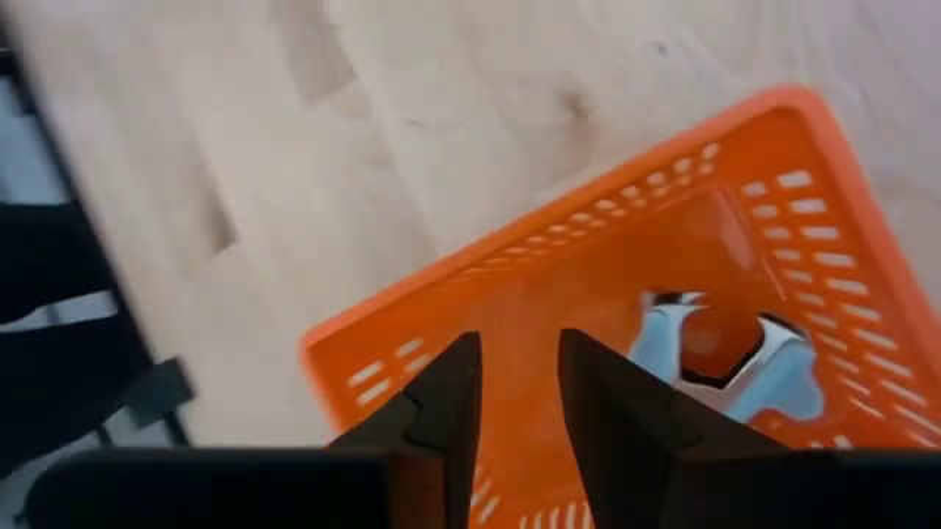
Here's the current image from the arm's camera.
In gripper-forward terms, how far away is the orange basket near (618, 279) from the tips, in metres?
The fingertips would draw even with the orange basket near (618, 279) after a forward move of 0.062 metres.

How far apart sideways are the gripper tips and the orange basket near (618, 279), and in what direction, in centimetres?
Measured sideways from the fingers, the position of the orange basket near (618, 279) is 4.2 centimetres right.

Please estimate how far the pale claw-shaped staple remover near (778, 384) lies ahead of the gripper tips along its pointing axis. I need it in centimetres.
For the fingertips to be even with the pale claw-shaped staple remover near (778, 384), the arm must advance 2.3 centimetres.

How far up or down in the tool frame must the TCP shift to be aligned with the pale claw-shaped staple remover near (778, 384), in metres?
For the arm to point straight at the pale claw-shaped staple remover near (778, 384), its up/down shift in gripper coordinates is 0.026 metres down.

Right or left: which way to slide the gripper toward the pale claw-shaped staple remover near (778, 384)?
Relative to the end effector, the pale claw-shaped staple remover near (778, 384) falls on the right.

